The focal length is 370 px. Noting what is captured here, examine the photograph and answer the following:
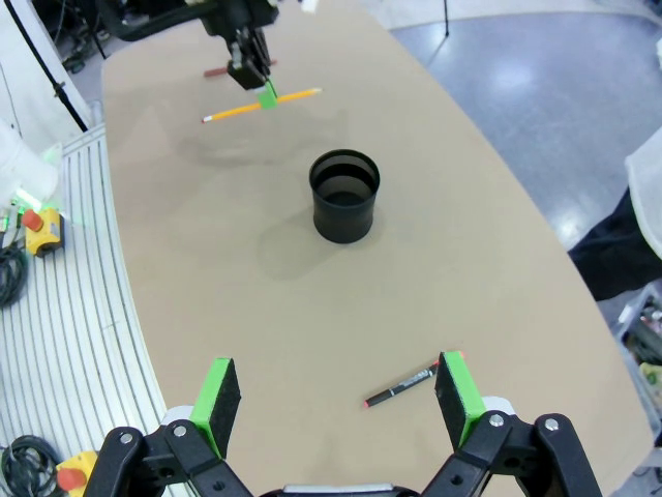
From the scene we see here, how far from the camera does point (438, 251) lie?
0.498 m

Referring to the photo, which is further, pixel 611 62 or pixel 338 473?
pixel 611 62

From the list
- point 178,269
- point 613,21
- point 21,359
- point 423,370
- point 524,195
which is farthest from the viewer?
point 613,21

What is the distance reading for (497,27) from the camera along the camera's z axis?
7.208 ft

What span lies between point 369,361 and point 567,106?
2.311 meters

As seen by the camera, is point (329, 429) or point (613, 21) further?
point (613, 21)

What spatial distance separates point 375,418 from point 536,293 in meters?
0.278

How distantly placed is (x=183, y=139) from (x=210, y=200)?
0.143m

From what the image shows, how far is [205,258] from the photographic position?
1.637 feet

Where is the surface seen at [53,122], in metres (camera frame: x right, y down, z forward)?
(-1.495, -0.723, 1.541)

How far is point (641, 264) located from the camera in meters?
0.694

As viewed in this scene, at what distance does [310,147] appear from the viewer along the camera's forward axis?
56.7 cm

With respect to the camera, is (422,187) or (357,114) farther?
(357,114)

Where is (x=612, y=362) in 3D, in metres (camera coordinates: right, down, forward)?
(0.415, 0.155, 0.426)

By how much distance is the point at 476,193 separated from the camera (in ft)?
1.747

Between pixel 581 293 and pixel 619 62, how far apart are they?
3.147m

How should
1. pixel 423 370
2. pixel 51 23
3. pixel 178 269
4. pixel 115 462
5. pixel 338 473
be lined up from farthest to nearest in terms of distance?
pixel 51 23, pixel 178 269, pixel 423 370, pixel 338 473, pixel 115 462

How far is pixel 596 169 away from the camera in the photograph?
1706mm

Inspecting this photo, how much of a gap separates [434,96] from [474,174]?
0.173m

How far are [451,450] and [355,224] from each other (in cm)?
30.5

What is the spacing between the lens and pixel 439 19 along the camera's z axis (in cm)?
218.9

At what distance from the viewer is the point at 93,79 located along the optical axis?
204.7cm

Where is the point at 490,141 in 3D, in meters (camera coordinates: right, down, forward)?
(0.826, -0.596, 1.758)
